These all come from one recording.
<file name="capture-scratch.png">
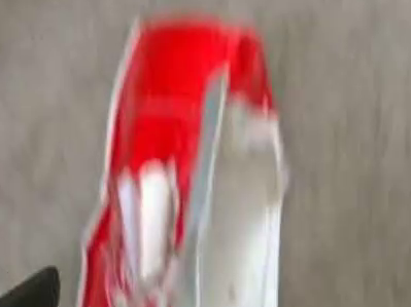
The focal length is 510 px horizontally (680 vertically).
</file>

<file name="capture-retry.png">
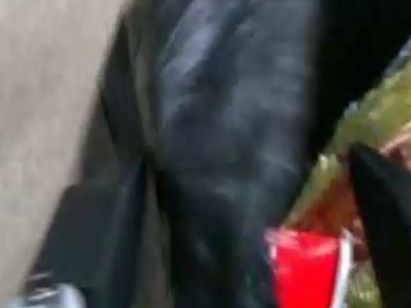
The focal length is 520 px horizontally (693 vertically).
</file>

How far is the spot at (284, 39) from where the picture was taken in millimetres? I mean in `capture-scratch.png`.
It's 250 mm away.
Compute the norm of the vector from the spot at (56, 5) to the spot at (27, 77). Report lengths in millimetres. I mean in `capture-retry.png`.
I get 57 mm.
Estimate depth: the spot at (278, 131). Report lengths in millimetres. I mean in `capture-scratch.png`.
I'd say 232 mm.
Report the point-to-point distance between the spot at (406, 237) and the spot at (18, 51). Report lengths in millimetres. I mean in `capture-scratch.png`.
roughly 201 mm
